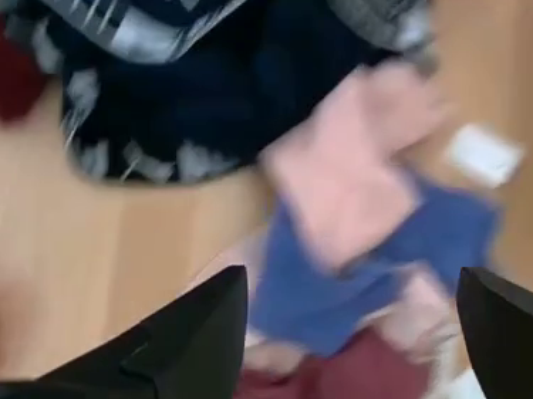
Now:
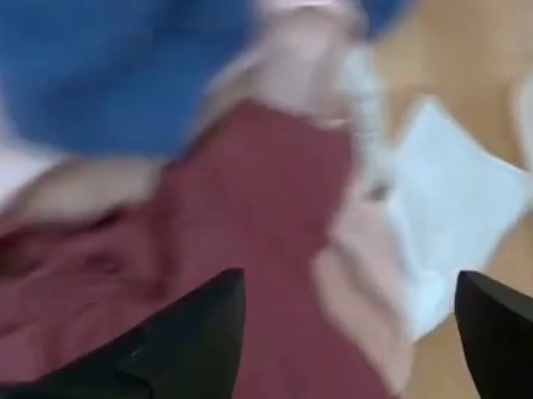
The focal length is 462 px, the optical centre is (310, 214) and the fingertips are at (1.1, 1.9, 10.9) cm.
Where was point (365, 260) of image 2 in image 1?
out of view
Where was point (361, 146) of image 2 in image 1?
[433, 380]
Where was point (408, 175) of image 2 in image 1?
out of view
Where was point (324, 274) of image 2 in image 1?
out of view
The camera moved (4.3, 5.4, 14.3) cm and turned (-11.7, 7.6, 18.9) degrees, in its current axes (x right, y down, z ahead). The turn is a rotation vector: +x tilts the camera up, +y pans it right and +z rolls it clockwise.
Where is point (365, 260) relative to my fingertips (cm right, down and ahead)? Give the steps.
In image 1: out of view, so can't triangulate
Depth ≈ 22.5 cm
Right of the camera = (x − centre x) × depth ÷ focal length = (365 − 310) × 22.5 ÷ 462 = 2.7 cm
Down from the camera = (y − centre y) × depth ÷ focal length = (260 − 214) × 22.5 ÷ 462 = 2.2 cm
From the fingertips = (right, down, depth) − fingertips = (2.7, 2.2, 22.5) − (1.1, 1.9, 10.9) = (1.6, 0.3, 11.6) cm
Between the fingers? no
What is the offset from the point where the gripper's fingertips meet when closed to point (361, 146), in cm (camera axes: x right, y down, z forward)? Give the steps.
In image 1: (433, 380)
Lens distortion: small
With the camera's turn undone = (433, 380) rotated by (11.7, -7.6, -18.9) degrees = (395, 243)
Disparity in y = 243 − 146 = 97 px
Pixels from centre = 243 − 214 = 29 px
Depth = (focal length × move down − pixels from centre × move ahead) ÷ disparity = (462 × 5.4 − 29 × 14.3) ÷ 97 = (2494.8 − 414.7) ÷ 97 = 2080.1 ÷ 97 = 21.4 cm
Right of the camera = (x − centre x) × depth ÷ focal length = (361 − 310) × 21.4 ÷ 462 = 2.4 cm
Down from the camera = (y − centre y) × depth ÷ focal length = (146 − 214) × 21.4 ÷ 462 = -3.1 cm
From the fingertips = (right, down, depth) − fingertips = (2.4, -3.1, 21.4) − (1.1, 1.9, 10.9) = (1.3, -5.0, 10.5) cm
Between the fingers? no
